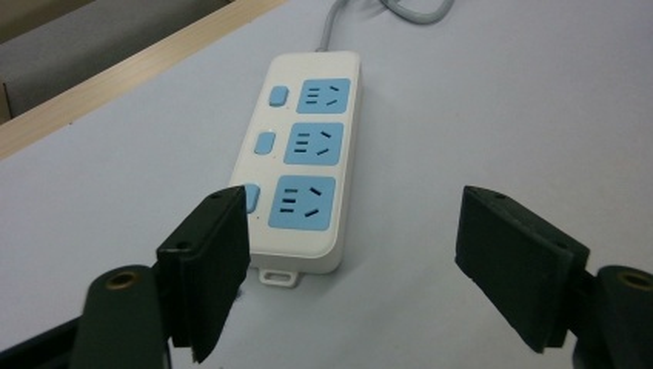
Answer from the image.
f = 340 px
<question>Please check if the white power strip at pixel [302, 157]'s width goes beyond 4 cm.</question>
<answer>Yes.</answer>
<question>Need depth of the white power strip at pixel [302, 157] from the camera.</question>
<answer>20.5 cm, roughly.</answer>
